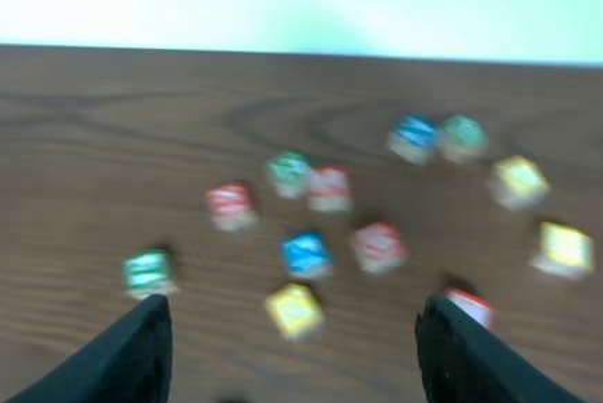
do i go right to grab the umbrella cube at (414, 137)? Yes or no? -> yes
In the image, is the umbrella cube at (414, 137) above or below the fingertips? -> The umbrella cube at (414, 137) appears above the fingertips in the image.
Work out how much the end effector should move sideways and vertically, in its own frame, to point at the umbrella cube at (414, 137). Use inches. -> The sideways and vertical offset from the gripper's axis to the umbrella cube at (414, 137) is 5 inches to the right and 4 inches down.
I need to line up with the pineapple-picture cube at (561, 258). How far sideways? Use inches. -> The horizontal offset in the image from the tool tip to the pineapple-picture cube at (561, 258) is 9 inches to the right.
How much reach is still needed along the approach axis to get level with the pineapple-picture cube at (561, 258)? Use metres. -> Moving straight along its axis, the tool tip reaches the level of the pineapple-picture cube at (561, 258) after 0.23 metres.
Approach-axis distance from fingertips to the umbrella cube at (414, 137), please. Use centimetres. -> The along-axis distance from the fingertips to the umbrella cube at (414, 137) works out to 33 centimetres.
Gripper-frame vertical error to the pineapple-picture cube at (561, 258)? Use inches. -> The TCP, moving up or down in the gripper's own frame to center on the pineapple-picture cube at (561, 258), needs to go 6 inches down.
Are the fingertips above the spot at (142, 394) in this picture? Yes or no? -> Yes.
